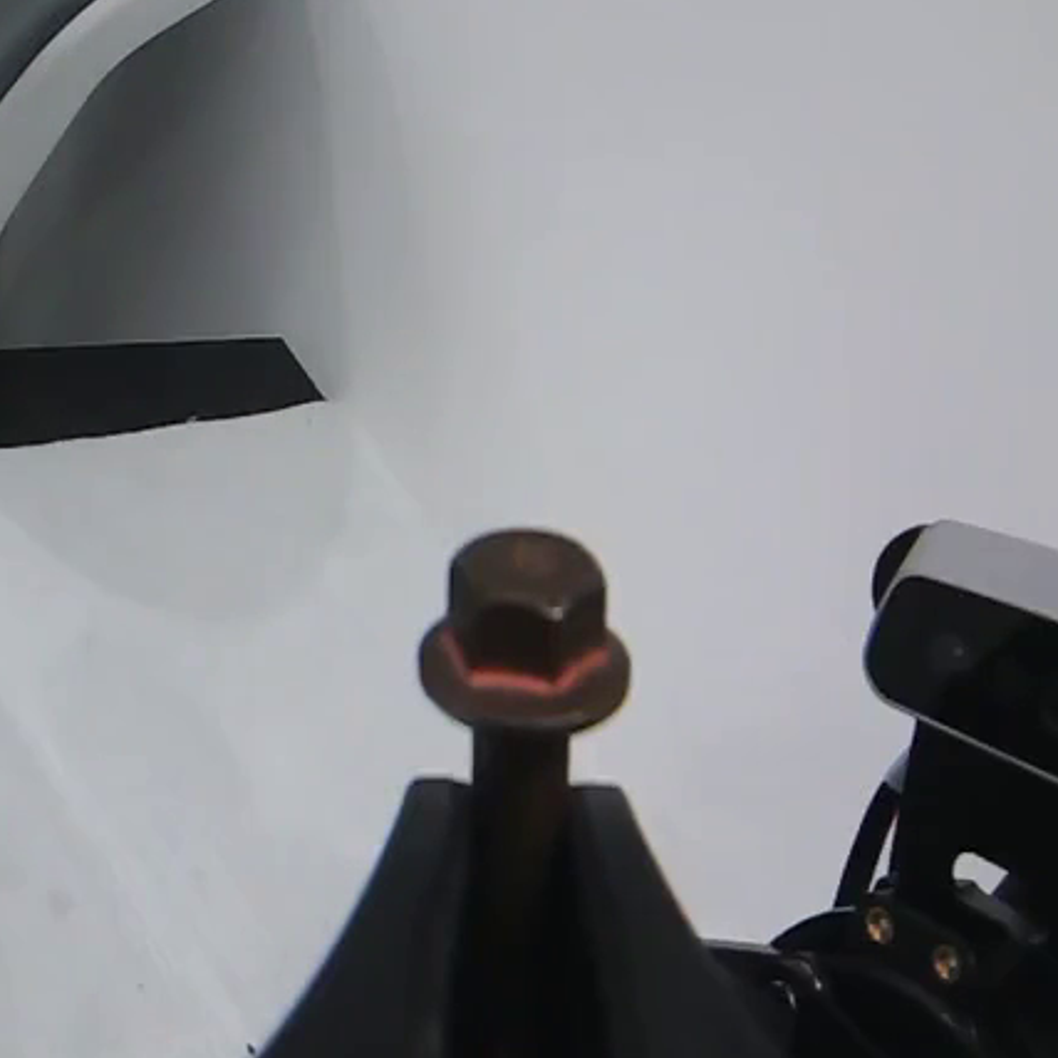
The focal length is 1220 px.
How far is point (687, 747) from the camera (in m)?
0.542
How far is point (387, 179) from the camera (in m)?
0.598
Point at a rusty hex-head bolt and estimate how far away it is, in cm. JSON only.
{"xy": [521, 655], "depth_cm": 9.9}
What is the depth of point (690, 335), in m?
0.522
